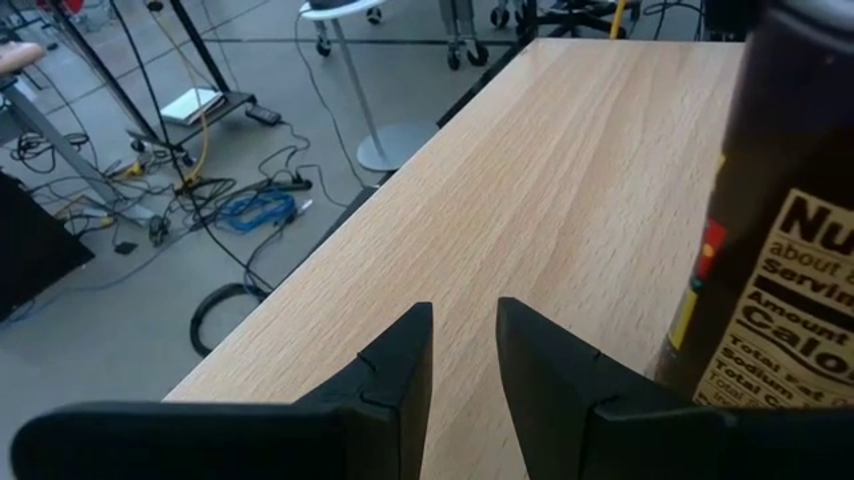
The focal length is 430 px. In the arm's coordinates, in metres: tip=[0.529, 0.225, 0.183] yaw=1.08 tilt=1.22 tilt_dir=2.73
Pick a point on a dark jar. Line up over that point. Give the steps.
Dark jar: pixel (774, 254)
Where the gripper would land: (485, 382)
Gap right in the picture ≈ 0.042 m
Gap up in the picture ≈ -0.032 m (measured parallel to the ground, though from here the point appears above the landing spot)
Picture right, in the arm's axes = (cos(yaw), sin(yaw)) = (cos(1.08), sin(1.08)) = (0.471, 0.882)
Picture up, in the arm's axes = (-sin(yaw), cos(yaw)) = (-0.882, 0.471)
Move = gap right × picture right + gap up × picture up = 0.042 × (0.471, 0.882) + (-0.032) × (-0.882, 0.471) = (0.048, 0.022) m
New position = tip + move = (0.529, 0.225) + (0.048, 0.022) = (0.577, 0.247) m
Distance to move = √(0.048² + 0.022²) = 0.053 m
Lined up already (within 0.02 m)? 0.053 ≥ 0.02, so no
